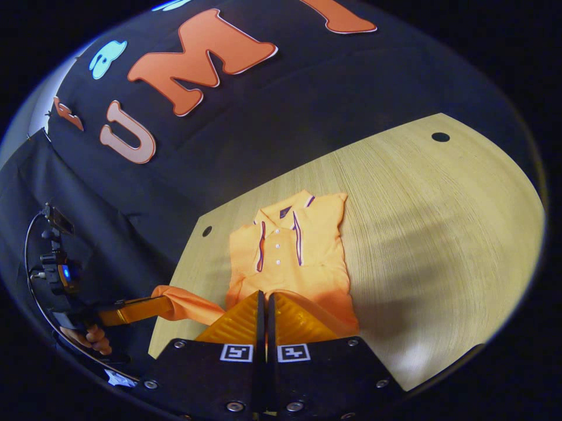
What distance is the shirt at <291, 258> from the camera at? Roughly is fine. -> 34 centimetres
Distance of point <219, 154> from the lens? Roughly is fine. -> 56 centimetres
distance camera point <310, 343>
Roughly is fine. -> 7 centimetres
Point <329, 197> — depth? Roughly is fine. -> 39 centimetres
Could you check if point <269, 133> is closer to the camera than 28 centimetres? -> No
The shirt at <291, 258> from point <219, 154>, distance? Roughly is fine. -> 44 centimetres
